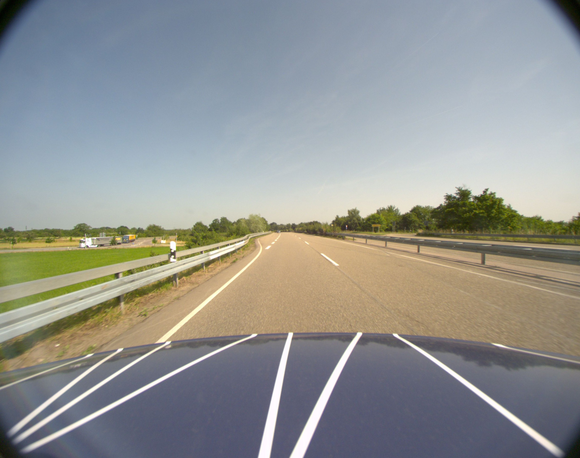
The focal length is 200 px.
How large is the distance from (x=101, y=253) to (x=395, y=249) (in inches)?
3305

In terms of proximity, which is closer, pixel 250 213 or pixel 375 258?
pixel 375 258

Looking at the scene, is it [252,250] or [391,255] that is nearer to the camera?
[391,255]

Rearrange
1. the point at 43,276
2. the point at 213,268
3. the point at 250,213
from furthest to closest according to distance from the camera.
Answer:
the point at 250,213, the point at 43,276, the point at 213,268

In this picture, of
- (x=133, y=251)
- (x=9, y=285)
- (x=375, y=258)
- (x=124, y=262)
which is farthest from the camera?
(x=133, y=251)

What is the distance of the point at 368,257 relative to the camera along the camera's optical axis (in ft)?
36.1

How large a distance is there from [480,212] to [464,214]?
2194 millimetres

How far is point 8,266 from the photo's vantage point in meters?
41.8

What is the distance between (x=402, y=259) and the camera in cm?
988

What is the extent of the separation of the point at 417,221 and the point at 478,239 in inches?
2401

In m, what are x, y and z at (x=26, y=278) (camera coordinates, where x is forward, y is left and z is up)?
(29.77, 38.61, -6.89)

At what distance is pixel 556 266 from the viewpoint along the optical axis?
5.51m

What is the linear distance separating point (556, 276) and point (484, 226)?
29.7 metres

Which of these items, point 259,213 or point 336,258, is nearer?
point 336,258

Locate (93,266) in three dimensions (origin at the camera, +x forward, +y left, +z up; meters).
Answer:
(40.76, 39.60, -6.99)

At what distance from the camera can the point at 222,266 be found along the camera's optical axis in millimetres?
10088

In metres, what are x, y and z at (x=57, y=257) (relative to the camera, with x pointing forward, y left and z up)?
(54.17, 62.16, -7.01)

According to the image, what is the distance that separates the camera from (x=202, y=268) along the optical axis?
315 inches

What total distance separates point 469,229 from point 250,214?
5321 centimetres

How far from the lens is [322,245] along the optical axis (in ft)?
63.7

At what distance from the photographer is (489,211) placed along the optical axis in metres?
29.8

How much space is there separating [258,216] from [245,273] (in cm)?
6050

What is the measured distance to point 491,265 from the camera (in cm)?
956
